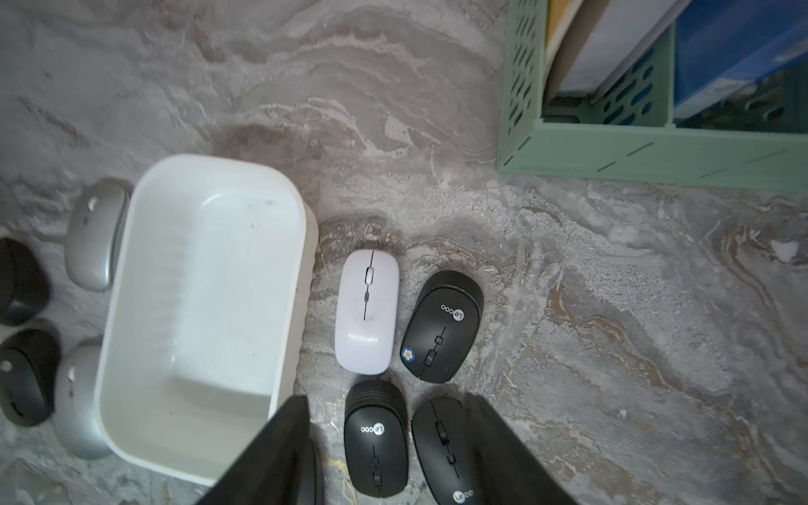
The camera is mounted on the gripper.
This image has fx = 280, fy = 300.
Suppose the silver mouse at (99, 211) was accidentally set down in the black mouse at (444, 321)'s spot. To return it, should it go left or right in this view?
[a] right
[b] left
[b] left
Suppose a tracker confused the two and placed the silver mouse at (99, 211) at the white mouse at (368, 281)'s location. In the image, is its error toward the left or right?
[a] right
[b] left
[a] right
Where would you grab the white storage box at (198, 369), its left or right side, to pull it in toward the middle of the image?
[a] right
[b] left
[a] right
